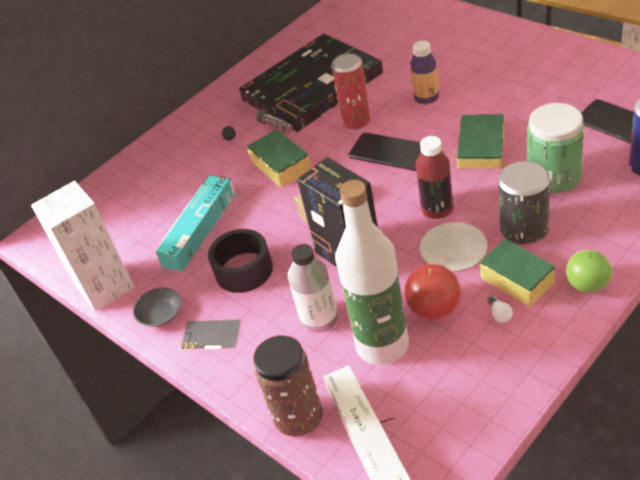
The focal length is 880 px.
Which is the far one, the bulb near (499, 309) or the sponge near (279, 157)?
the sponge
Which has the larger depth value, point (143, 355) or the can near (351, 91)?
the can near (351, 91)
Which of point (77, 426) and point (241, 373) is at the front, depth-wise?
point (241, 373)
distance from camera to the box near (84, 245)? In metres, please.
1.31 metres
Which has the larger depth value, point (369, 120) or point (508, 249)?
point (369, 120)
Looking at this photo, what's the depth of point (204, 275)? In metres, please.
1.41 metres
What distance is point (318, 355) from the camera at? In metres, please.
1.26 metres
